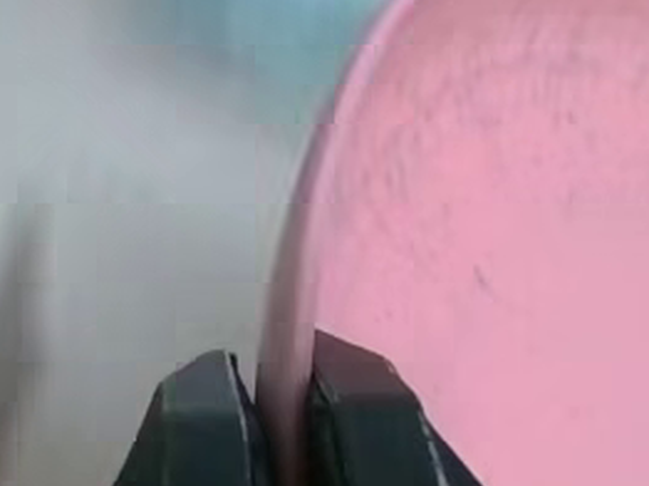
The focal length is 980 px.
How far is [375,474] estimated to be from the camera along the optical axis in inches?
2.80

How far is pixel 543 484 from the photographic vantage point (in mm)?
138

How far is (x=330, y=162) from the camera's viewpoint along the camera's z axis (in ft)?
0.322

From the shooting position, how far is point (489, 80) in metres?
0.153

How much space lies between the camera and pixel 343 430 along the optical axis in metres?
0.075

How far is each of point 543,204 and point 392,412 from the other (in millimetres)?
87

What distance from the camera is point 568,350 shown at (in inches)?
5.96

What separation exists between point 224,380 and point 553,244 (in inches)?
3.40

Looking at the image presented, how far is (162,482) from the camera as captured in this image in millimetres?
70

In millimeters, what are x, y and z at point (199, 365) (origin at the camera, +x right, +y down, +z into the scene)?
(-11, 11, 86)

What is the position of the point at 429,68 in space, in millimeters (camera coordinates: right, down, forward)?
(14, -24, 143)

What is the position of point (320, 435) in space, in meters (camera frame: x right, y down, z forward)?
(0.000, 0.015, 0.076)

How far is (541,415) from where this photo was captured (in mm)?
143

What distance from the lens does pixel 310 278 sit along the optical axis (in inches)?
3.50
